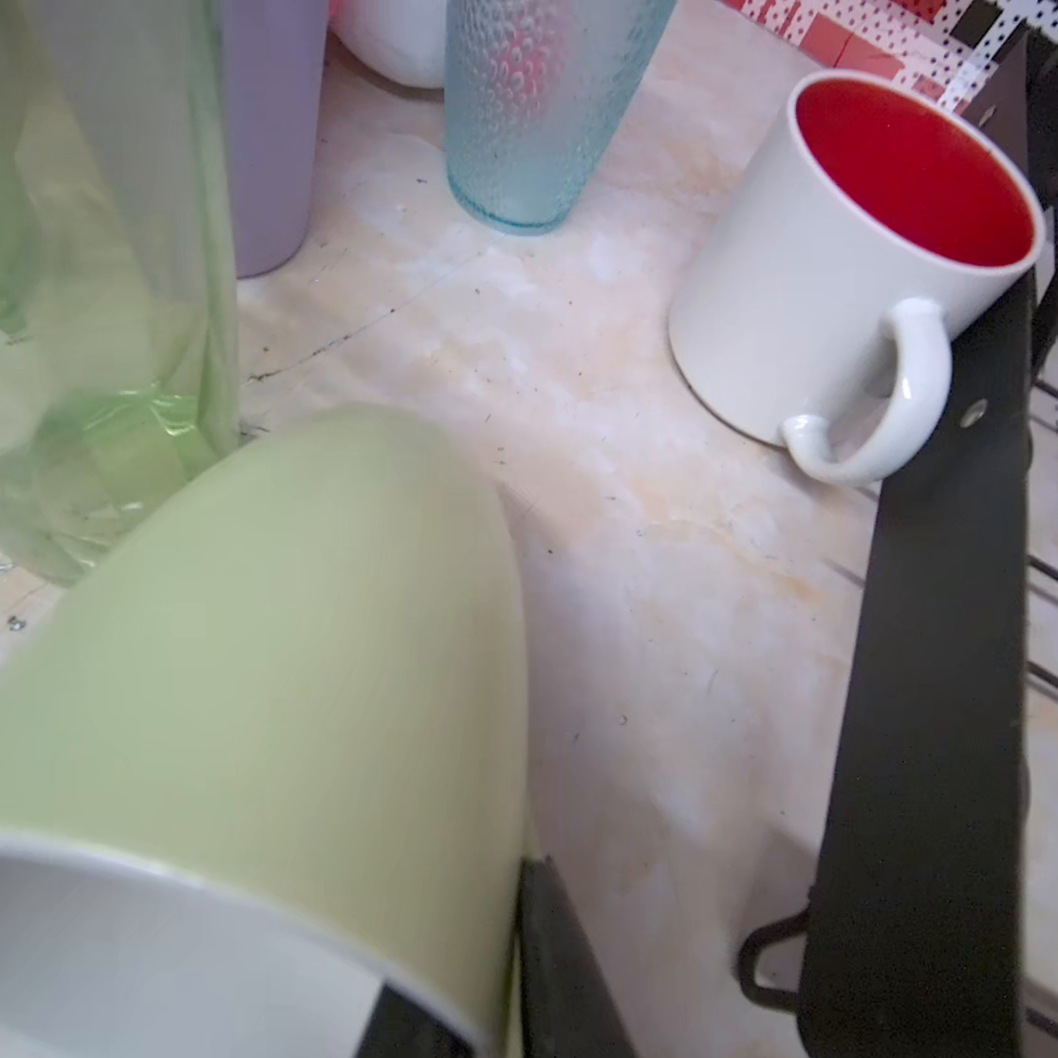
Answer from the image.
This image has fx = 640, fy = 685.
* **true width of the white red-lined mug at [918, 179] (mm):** 75
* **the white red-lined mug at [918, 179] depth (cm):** 22
